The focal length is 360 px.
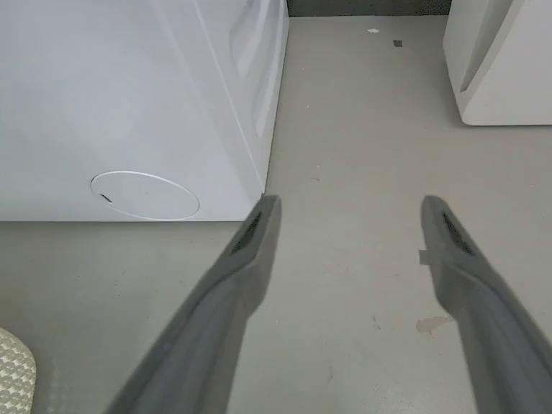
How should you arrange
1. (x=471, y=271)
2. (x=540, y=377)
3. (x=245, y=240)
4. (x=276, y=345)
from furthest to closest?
(x=276, y=345)
(x=245, y=240)
(x=471, y=271)
(x=540, y=377)

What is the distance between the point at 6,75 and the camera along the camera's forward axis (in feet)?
0.955

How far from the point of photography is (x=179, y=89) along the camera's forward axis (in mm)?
283

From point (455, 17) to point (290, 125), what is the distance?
0.319 metres

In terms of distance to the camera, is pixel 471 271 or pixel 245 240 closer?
pixel 471 271

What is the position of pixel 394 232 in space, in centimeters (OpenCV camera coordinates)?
(15.5, 3.5, 45.1)

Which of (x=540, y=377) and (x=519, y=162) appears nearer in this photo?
(x=540, y=377)

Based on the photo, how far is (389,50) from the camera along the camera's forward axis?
2.170 ft

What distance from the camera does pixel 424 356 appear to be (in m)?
0.365

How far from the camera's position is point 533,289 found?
37.6 centimetres

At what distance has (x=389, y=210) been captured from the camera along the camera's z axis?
469 mm

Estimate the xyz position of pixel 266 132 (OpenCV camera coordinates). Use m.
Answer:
(-0.012, -0.109, 0.524)

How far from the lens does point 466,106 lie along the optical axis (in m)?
0.481

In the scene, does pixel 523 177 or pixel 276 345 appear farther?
pixel 523 177

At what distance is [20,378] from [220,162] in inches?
11.44

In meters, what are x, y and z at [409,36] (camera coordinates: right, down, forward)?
(0.271, -0.353, 0.675)

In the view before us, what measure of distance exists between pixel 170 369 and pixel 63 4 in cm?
25.2

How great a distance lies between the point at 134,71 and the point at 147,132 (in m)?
0.069

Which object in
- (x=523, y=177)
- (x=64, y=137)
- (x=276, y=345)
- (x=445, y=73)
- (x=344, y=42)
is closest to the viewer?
(x=64, y=137)

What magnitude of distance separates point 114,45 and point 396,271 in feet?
1.181

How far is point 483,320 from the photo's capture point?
0.223ft

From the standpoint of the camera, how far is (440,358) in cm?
36.1

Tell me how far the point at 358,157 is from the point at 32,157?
39.0 cm
